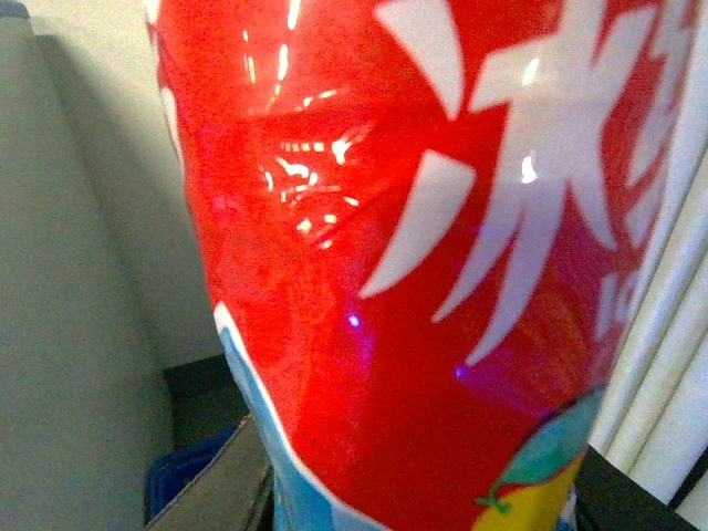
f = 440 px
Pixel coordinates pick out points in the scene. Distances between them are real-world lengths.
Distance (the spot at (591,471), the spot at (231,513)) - 2.1 inches.
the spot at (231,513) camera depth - 2.3 inches.
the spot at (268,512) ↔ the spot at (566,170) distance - 2.5 inches.
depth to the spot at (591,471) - 2.7 inches.
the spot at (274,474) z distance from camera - 2.6 inches.
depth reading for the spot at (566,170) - 2.2 inches.
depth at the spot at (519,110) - 2.0 inches.
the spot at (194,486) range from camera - 2.5 inches.
